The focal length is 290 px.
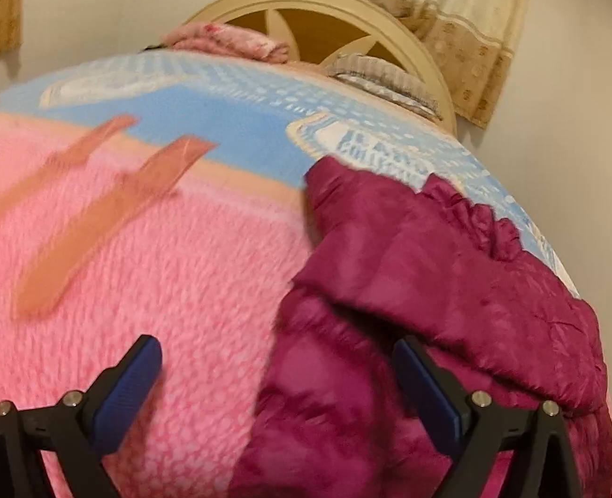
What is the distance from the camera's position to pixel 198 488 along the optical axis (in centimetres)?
8.2

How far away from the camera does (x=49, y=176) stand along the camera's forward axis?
0.606 ft

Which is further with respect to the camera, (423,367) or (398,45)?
(398,45)

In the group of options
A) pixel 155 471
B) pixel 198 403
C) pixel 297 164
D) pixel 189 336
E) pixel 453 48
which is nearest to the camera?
pixel 155 471

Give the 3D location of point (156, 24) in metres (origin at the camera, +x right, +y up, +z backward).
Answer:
(-0.955, 1.554, -1.301)

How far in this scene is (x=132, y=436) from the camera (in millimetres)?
88

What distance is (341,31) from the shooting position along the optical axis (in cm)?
128.2

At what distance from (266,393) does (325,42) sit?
5.774 ft

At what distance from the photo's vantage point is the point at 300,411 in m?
0.106

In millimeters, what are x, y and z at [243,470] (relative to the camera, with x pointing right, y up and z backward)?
(-22, -88, -87)

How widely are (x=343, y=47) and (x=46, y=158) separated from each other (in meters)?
1.637

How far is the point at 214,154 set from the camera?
294 millimetres

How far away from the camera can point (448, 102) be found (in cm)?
141.1

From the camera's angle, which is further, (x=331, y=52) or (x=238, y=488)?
(x=331, y=52)

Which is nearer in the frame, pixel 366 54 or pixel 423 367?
pixel 423 367

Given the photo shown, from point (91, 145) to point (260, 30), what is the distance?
1606 millimetres

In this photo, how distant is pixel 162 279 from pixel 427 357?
147mm

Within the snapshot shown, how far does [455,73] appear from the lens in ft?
4.338

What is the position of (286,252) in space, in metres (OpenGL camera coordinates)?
(-0.015, -0.002, -0.210)

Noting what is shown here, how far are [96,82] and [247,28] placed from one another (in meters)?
1.317

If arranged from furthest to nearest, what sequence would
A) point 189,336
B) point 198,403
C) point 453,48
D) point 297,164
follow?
point 453,48, point 297,164, point 189,336, point 198,403

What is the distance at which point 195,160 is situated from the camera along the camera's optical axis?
271mm

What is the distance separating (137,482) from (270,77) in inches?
36.43
